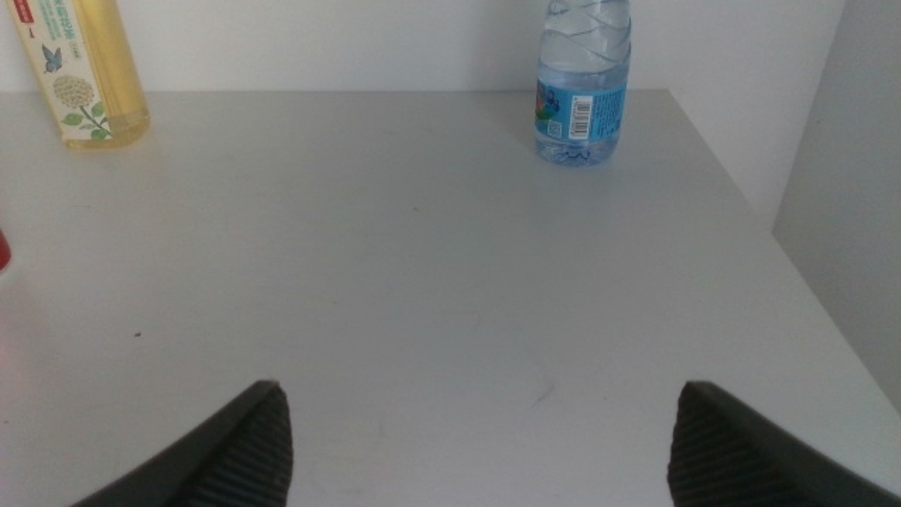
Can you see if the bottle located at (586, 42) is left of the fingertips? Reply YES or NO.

NO

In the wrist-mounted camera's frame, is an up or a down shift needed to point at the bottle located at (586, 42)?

Up from the camera's view.

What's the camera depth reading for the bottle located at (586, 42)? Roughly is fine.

Estimated at 17 inches.

